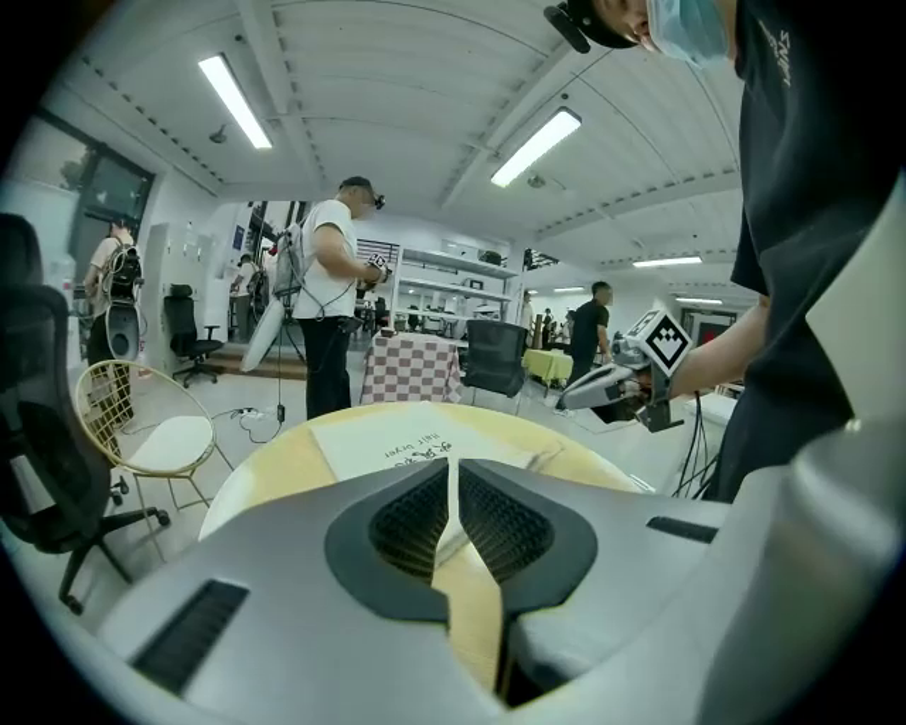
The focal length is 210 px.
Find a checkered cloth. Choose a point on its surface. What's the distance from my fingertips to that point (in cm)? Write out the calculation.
Where the fingertips would meet: pixel (468, 455), depth ≈ 11.0 cm
Checkered cloth: pixel (404, 368), depth ≈ 154.0 cm
Forward = object depth - fingertip depth = 154.0 - 11.0 = 143.0 cm
Right of the fingertips ≈ -37.3 cm
Down from the fingertips ≈ 3.4 cm
Total distance = sqrt(forward^2 + right^2 + down^2) = sqrt(143.0^2 + (-37.3)^2 + 3.4^2) = 147.8 cm
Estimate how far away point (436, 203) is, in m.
3.248
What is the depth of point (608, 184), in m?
1.881
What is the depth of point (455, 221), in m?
3.794
